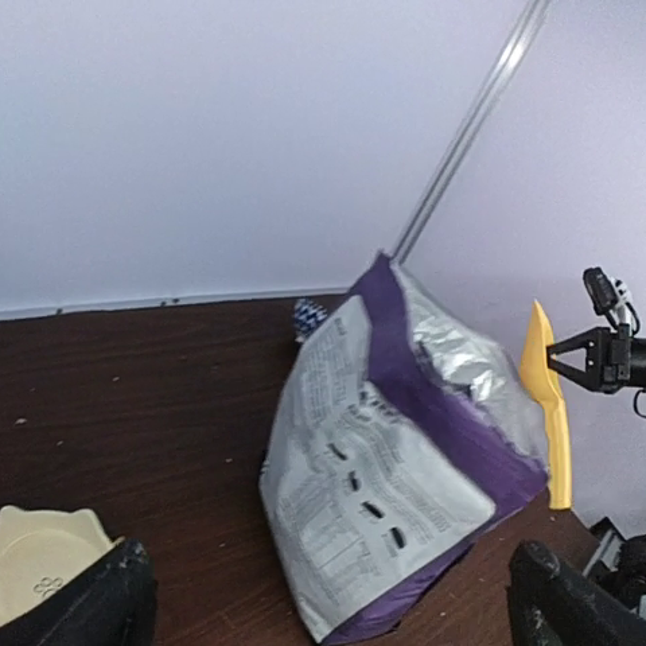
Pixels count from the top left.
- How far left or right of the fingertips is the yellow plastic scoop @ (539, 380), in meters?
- Best guess: 0.225 meters to the right.
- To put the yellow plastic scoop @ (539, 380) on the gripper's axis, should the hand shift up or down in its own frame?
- It's down in the gripper's frame.
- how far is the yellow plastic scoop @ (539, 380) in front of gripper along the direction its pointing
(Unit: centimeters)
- Roughly 33.6 centimeters.
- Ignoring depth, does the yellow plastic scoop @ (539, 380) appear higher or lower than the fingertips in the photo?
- The yellow plastic scoop @ (539, 380) is higher in the photo.
